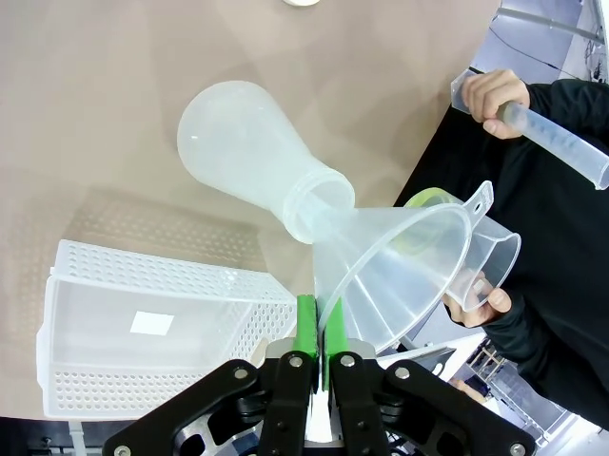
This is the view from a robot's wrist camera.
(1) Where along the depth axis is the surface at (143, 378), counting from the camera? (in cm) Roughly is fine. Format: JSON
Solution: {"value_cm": 40}
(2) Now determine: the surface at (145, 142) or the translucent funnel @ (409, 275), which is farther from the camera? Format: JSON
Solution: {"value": "surface at (145, 142)"}
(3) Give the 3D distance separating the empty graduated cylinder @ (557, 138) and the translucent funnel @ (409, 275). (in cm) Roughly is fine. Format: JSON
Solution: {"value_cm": 29}
